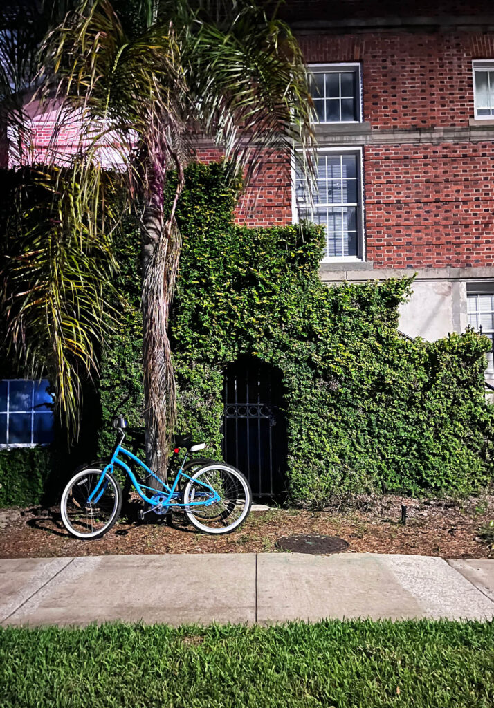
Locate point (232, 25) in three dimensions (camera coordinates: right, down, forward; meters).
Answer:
(-0.15, -3.52, 6.25)

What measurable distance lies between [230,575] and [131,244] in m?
4.44

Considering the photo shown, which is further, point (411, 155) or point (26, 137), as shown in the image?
point (411, 155)

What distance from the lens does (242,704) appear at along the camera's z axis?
2.90 meters

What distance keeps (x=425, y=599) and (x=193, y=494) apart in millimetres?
2906

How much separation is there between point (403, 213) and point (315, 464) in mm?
5313

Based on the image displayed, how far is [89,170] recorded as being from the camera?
19.2ft

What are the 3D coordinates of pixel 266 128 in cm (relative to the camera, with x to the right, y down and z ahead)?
(21, -253, 654)

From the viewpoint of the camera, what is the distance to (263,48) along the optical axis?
20.6 ft

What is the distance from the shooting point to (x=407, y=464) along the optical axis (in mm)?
7469

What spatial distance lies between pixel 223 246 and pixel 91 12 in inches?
117

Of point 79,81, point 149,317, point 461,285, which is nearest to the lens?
point 79,81

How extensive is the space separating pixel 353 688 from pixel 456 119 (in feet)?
33.3

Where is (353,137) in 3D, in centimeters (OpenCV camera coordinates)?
(194, -393, 1059)

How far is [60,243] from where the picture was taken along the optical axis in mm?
6234

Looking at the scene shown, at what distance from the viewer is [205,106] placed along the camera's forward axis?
21.8ft

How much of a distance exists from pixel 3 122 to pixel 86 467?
4.15 metres

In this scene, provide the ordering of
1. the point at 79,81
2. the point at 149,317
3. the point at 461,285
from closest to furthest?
the point at 79,81
the point at 149,317
the point at 461,285

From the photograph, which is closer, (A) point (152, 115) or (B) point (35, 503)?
(A) point (152, 115)

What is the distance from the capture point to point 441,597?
14.7 ft

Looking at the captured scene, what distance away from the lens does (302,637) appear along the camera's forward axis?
11.9ft

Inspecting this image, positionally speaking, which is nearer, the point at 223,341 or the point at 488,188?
the point at 223,341

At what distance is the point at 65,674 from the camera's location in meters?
3.24
